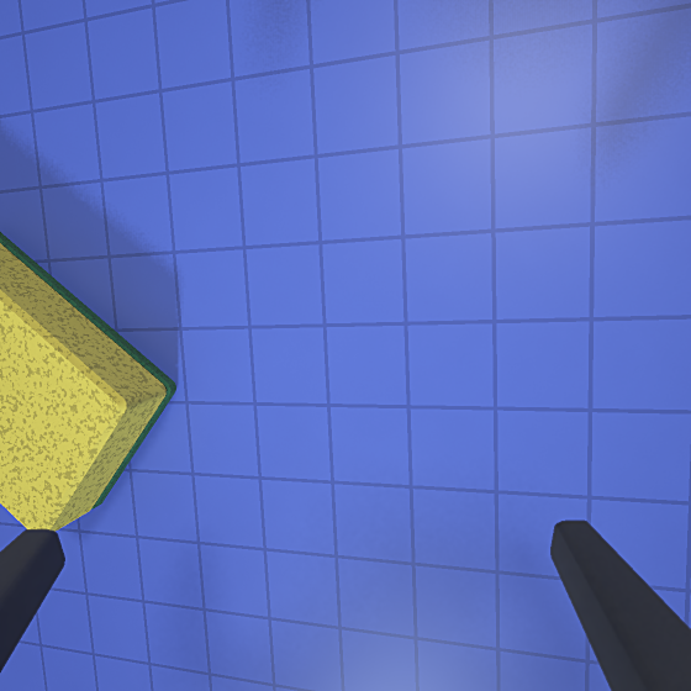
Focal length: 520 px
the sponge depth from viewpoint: 19 cm
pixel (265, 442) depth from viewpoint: 20 cm
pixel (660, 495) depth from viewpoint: 17 cm
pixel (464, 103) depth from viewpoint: 17 cm
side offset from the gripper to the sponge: Left by 9 cm
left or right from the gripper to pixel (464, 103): Right
